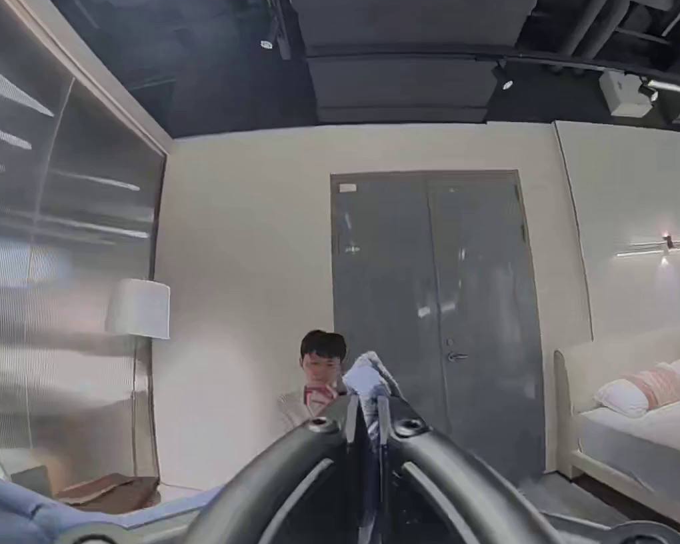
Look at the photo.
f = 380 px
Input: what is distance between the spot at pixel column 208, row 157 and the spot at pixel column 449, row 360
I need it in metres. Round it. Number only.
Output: 2.4
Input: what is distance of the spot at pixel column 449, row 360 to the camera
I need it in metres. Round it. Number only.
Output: 2.5
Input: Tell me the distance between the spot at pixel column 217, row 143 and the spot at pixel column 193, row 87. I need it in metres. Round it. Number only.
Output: 0.7
